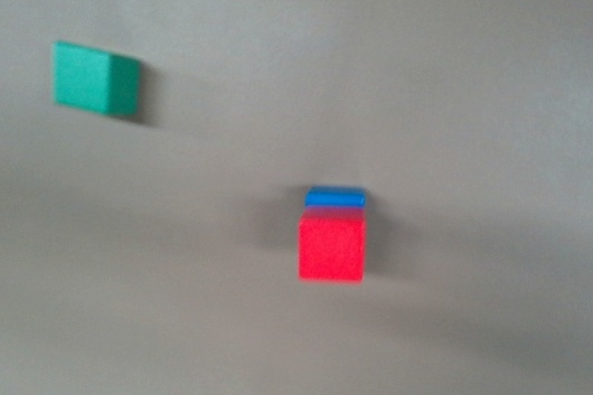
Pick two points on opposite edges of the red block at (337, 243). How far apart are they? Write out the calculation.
True size ≈ 4.9 cm
Endpoints: (299, 243), (365, 243)
Size in pixels = 365 - 299 = 66 px
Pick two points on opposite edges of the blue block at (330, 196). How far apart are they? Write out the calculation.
True size ≈ 5.0 cm
Endpoints: (306, 196), (365, 198)
Size in pixels = √((365 - 306)² + (198 - 196)²) = 59 px
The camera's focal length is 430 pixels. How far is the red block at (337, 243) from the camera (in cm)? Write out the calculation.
Depth = focal length · true size / size in pixels = 430 · 4.9 / 66 = 31.9 cm
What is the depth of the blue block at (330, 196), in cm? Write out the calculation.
Depth = focal length · true size / size in pixels = 430 · 5.0 / 59 = 36.4 cm
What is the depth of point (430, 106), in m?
0.372
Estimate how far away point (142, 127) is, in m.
0.408
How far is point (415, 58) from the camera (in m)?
0.362
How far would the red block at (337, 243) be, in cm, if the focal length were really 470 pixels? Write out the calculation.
Depth = focal length · true size / size in pixels = 470 · 4.9 / 66 = 34.9 cm
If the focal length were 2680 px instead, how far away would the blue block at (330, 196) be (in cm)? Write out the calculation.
Depth = focal length · true size / size in pixels = 2680 · 5.0 / 59 = 227.1 cm
